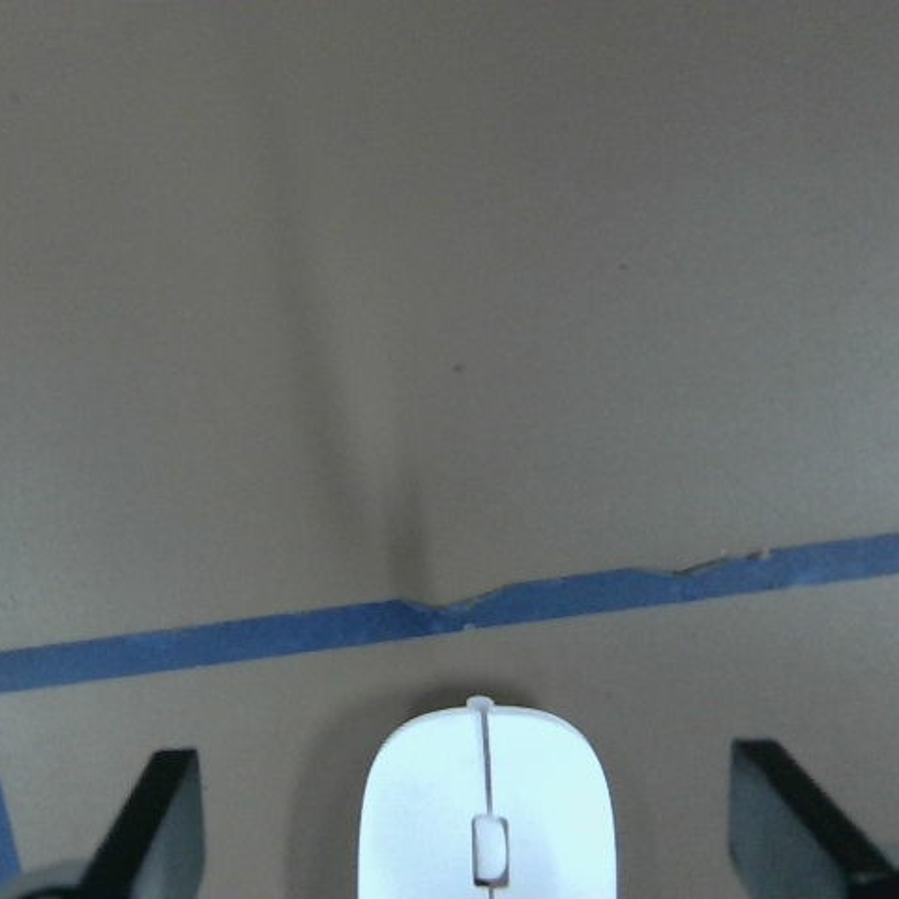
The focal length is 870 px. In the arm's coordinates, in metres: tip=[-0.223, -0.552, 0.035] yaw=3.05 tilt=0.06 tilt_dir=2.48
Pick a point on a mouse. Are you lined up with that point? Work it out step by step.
Mouse: at (486, 808)
Where the gripper would land: (437, 671)
Gap right in the image ≈ 0.009 m
Gap up in the image ≈ -0.023 m
Image right, in the arm's axes = (cos(yaw), sin(yaw)) = (cos(3.05), sin(3.05)) = (-0.996, 0.091)
Image up, in the arm's axes = (-sin(yaw), cos(yaw)) = (-0.091, -0.996)
Move = gap right · image right + gap up · image up = 0.009 · (-0.996, 0.091) + (-0.023) · (-0.091, -0.996) = (-0.007, 0.024) m
Target = tip + move = (-0.223, -0.552) + (-0.007, 0.024) = (-0.230, -0.528) m
Distance to move = √((-0.007)² + 0.024²) = 0.025 m
Lined up (within 0.02 m)? 0.025 ≥ 0.02, so no
